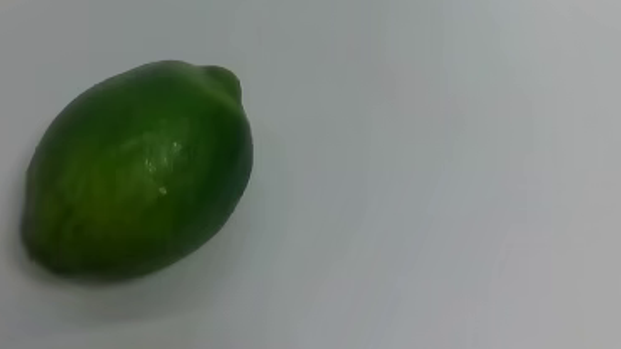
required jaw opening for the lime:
0.077 metres
